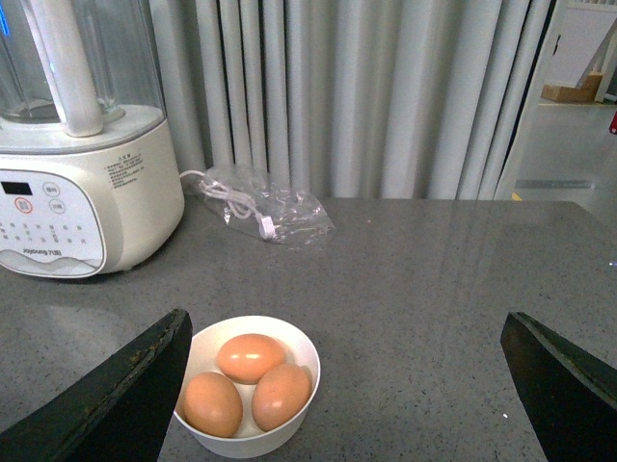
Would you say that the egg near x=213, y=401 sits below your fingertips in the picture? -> Yes.
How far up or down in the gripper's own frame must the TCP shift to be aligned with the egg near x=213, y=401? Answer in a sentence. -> It's 179 millimetres down.
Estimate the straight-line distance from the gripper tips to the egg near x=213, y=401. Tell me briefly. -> roughly 223 millimetres
